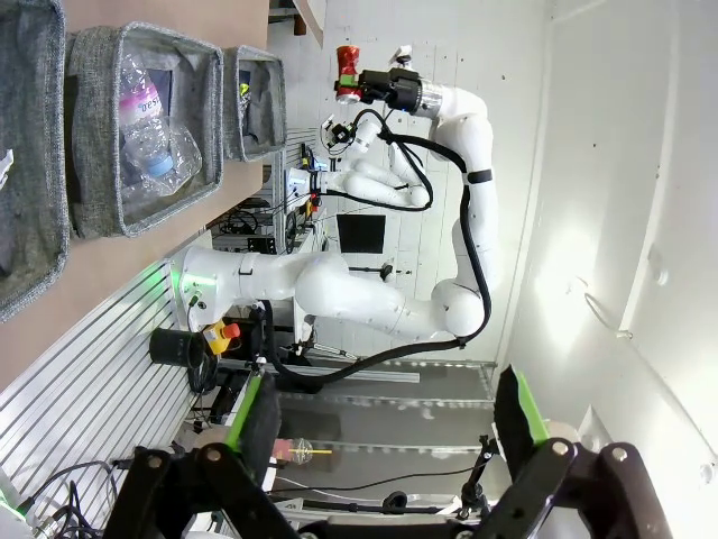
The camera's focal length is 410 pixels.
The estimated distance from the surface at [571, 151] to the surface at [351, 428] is 280.1 cm.
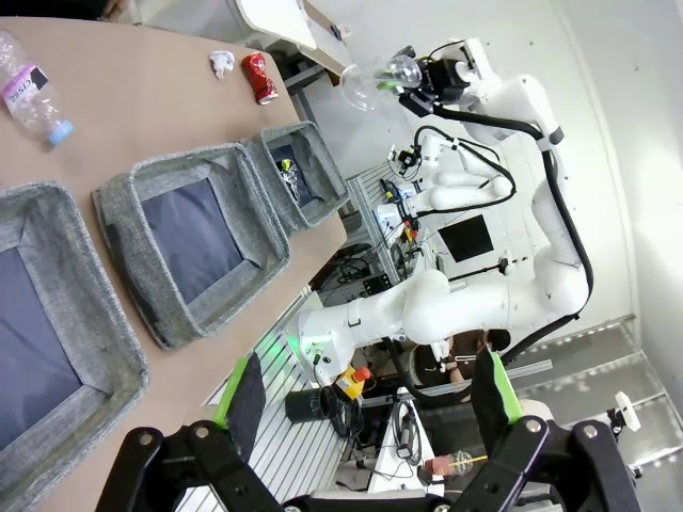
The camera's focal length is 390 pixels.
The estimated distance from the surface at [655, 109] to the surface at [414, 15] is 215.2 cm.
